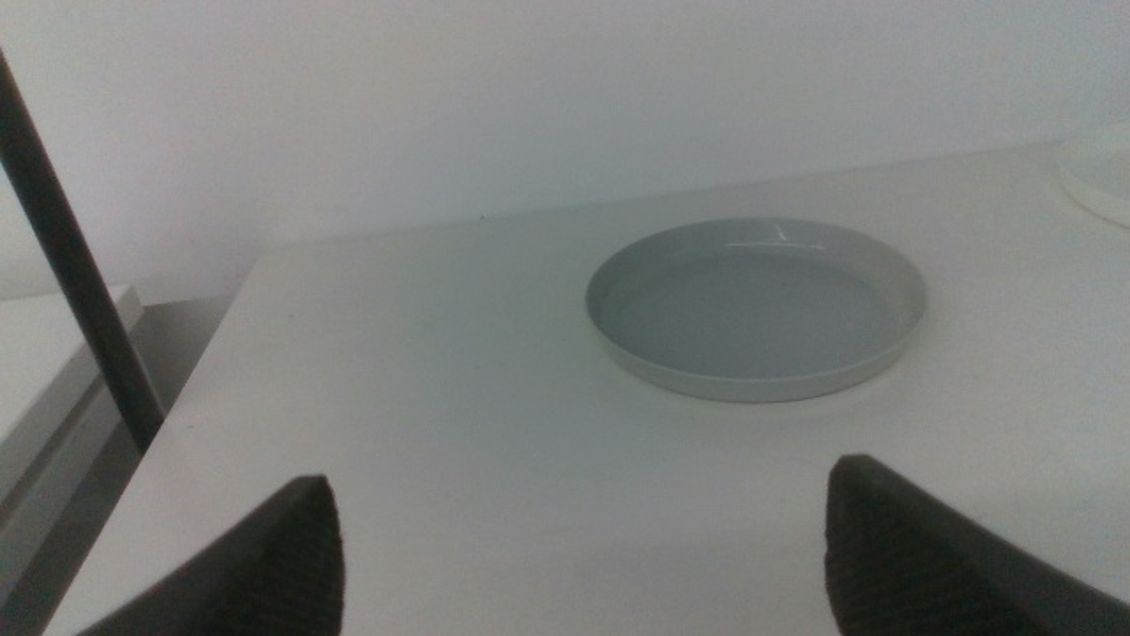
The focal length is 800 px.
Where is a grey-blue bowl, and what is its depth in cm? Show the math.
Location: (756, 308)
Edges: (587, 310), (924, 310)
Size in the image = 924 - 587 = 337 px
Physical size ~ 18.7 cm
Depth = focal length * physical size / size in the image = 800 * 18.7 / 337 = 44.4 cm
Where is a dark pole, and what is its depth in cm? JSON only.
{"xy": [80, 265], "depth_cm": 39.4}
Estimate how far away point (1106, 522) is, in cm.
30.6
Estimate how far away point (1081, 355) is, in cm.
40.3
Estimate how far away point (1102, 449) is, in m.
0.341
